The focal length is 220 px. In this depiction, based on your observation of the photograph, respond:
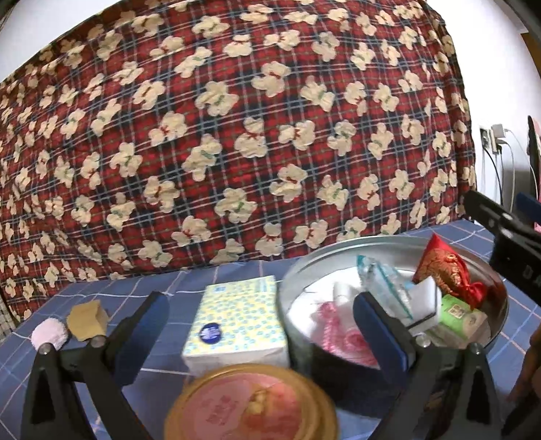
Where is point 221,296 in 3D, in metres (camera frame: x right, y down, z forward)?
(-0.056, 0.088, 0.244)

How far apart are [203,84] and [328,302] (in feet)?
1.345

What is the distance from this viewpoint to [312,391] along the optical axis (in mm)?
110

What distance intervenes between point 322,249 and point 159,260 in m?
0.336

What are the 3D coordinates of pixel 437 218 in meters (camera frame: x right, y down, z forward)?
(0.472, -0.011, 0.498)

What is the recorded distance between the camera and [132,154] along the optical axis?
355 mm

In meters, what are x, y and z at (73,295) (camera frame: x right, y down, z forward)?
(-0.463, 0.171, 0.348)

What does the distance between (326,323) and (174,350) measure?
182 mm

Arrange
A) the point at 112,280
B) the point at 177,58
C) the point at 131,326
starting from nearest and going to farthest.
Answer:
the point at 131,326 → the point at 177,58 → the point at 112,280

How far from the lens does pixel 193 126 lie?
0.364m

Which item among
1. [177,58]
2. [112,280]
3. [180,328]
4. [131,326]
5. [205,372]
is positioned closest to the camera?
[131,326]

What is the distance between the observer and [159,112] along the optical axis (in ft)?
1.138

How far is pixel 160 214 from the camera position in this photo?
0.399m

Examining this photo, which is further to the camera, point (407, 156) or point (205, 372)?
point (407, 156)

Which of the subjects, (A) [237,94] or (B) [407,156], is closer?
(A) [237,94]

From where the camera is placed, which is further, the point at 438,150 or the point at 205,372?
the point at 438,150

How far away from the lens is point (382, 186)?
0.463 metres

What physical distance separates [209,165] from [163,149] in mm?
95

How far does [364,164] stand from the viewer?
44.8cm

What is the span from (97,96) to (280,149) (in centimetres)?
43.4

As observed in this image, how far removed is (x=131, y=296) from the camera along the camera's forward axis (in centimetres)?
35.2

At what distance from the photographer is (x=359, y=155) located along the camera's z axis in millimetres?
443

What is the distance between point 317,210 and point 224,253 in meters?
0.212
